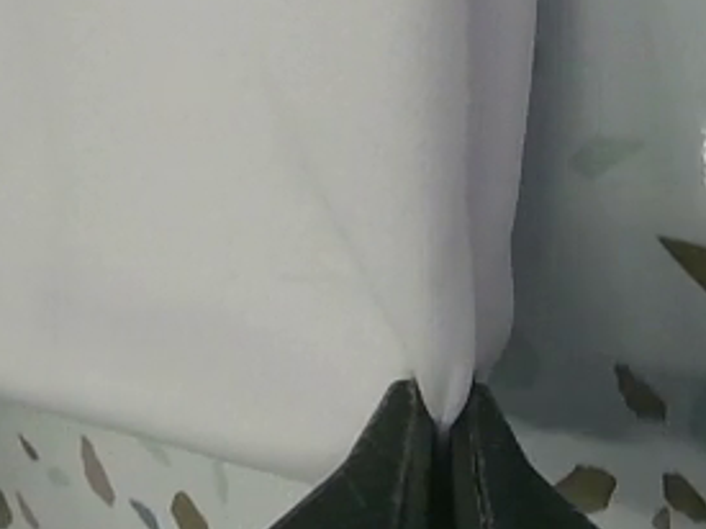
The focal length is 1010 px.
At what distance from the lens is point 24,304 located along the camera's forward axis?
0.236 metres

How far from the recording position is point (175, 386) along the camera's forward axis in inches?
8.22

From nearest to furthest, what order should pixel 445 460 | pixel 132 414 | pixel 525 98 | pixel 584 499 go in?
pixel 445 460 → pixel 525 98 → pixel 584 499 → pixel 132 414

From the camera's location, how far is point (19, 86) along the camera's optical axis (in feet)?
0.695

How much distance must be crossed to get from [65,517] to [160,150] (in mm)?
156

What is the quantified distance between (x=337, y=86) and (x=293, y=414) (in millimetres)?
63

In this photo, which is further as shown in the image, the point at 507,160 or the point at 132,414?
the point at 132,414

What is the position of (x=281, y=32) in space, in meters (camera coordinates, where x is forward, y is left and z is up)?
(0.164, 0.011, 0.037)

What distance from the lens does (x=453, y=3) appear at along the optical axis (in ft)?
0.465

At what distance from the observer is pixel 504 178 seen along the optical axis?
0.483 ft

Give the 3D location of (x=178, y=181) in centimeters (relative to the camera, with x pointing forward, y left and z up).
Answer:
(19.1, 3.2, 1.5)

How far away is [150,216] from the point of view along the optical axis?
0.656 ft

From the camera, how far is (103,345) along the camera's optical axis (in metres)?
0.221

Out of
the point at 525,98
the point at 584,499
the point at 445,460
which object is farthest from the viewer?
the point at 584,499

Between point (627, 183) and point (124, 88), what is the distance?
0.323 ft

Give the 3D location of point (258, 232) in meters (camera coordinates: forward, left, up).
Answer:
(0.182, 0.016, 0.006)

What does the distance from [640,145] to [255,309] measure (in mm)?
81

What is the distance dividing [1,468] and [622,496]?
228 millimetres

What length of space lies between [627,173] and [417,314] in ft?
0.129

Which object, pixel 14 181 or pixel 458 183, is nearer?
pixel 458 183

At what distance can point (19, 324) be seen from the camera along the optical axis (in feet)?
0.784

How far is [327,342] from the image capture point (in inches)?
6.98

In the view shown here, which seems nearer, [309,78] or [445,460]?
[445,460]
